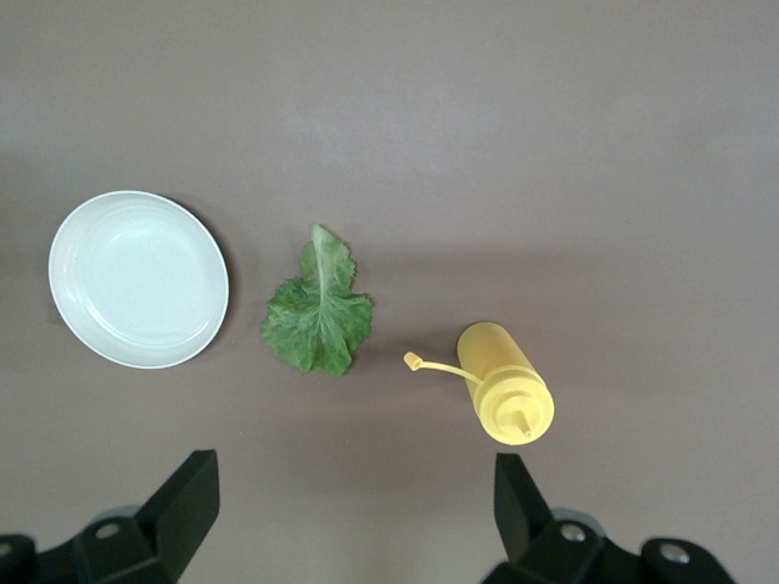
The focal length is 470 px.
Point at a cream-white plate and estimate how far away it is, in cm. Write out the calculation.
Location: (139, 282)
Endpoints: (50, 279), (228, 279)
Apparent size = 228 - 50 = 178 px
Actual size ~ 19.8 cm
Distance = focal length * actual size / apparent size = 470 * 19.8 / 178 = 52.3 cm
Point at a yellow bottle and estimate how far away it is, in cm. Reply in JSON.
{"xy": [509, 394], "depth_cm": 38.0}
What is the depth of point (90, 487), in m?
0.597
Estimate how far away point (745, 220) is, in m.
0.511
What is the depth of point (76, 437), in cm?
58.3
